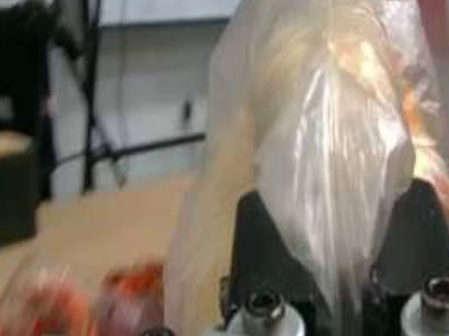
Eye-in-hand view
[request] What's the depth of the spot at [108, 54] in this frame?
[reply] 272.3 centimeters
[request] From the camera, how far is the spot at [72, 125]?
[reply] 261.1 centimeters
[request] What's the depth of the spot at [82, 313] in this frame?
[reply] 38.6 centimeters
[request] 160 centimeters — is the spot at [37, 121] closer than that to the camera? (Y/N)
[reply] N
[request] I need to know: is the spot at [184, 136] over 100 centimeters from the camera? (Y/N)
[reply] Y
